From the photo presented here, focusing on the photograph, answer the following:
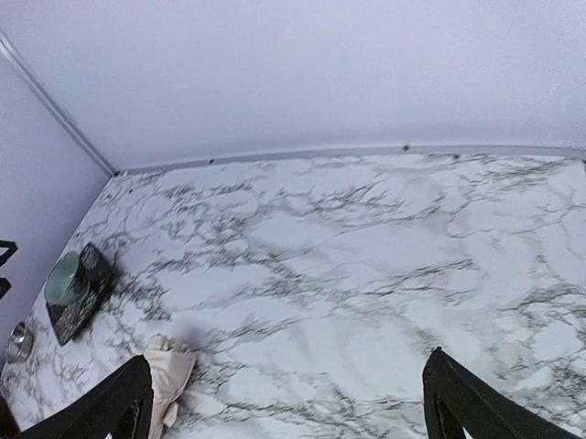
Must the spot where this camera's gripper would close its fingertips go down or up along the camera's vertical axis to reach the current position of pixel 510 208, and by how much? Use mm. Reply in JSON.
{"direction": "up", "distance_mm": 63}

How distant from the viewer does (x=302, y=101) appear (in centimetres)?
48.0

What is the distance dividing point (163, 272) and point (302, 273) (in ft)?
0.826

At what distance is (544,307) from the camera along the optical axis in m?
0.238

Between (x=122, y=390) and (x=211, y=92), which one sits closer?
(x=122, y=390)

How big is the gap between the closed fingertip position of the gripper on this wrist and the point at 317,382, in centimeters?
23.8

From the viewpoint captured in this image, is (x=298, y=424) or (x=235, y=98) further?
(x=235, y=98)

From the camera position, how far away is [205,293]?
43.4 centimetres

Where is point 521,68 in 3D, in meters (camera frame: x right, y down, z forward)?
(0.299, -0.190, 0.291)

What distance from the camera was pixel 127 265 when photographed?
21.70 inches

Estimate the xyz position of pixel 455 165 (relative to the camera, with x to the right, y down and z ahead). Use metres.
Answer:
(0.238, -0.073, 0.395)

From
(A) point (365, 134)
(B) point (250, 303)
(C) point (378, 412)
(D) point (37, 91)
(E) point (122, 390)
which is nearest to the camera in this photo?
(E) point (122, 390)

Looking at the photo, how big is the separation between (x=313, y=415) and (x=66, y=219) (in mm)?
867

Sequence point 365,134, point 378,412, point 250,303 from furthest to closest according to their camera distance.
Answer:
point 365,134, point 250,303, point 378,412

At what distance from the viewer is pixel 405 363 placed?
274 mm

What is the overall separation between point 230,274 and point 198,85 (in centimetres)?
34.1

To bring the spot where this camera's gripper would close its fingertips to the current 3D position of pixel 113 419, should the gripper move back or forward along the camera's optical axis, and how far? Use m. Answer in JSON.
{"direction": "back", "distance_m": 0.028}

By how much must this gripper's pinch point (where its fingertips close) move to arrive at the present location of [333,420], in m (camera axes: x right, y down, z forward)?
(0.047, 0.148, 0.172)

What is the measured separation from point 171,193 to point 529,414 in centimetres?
67.5

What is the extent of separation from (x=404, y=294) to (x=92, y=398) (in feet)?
1.039

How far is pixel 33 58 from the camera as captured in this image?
1.903 ft

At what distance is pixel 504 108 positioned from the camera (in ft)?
1.135

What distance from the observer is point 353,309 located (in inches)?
13.15

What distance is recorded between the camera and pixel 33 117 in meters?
0.668

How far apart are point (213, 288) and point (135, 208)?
1.193ft

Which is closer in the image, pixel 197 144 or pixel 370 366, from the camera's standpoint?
pixel 370 366

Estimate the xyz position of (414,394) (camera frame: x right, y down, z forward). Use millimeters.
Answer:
(123, 168, 251)
